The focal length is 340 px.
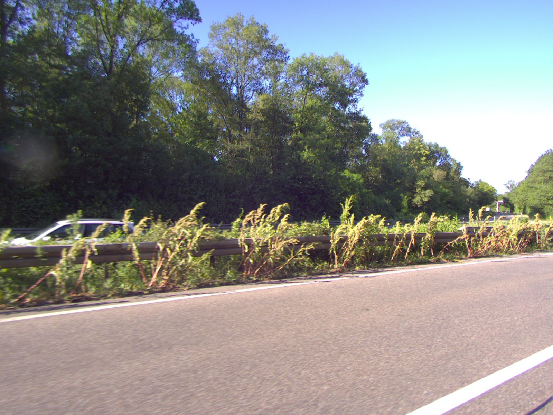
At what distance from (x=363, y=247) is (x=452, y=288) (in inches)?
140

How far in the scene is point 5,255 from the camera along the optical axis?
4.79m

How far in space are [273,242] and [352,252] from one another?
2997 millimetres

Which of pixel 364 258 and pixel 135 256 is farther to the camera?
pixel 364 258

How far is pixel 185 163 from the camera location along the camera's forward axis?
98.2 ft

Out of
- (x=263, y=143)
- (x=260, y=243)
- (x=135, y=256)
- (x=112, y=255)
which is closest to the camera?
(x=112, y=255)

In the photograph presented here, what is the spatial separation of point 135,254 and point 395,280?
4645 mm

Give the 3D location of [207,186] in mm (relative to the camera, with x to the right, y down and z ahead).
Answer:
(-6215, -1771, 30177)

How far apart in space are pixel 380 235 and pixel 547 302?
4.21m

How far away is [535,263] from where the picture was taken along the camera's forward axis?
8.86 meters

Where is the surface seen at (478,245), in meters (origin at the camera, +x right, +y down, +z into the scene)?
(6.54, 1.18, 11.38)

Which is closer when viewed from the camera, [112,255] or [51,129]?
[112,255]

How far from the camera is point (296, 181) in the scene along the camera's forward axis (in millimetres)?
37772

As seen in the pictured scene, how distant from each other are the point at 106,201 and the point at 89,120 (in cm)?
580

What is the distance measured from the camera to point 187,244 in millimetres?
5989

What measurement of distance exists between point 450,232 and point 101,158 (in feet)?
72.7

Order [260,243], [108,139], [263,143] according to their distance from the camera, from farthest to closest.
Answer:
[263,143]
[108,139]
[260,243]

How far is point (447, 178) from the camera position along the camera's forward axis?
8113cm

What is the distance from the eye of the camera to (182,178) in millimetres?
35273

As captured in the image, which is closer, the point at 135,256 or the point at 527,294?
the point at 527,294

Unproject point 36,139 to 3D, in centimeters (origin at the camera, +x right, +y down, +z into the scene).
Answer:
(-1589, -433, 2180)

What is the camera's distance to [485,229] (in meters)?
11.3

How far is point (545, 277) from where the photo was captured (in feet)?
23.7
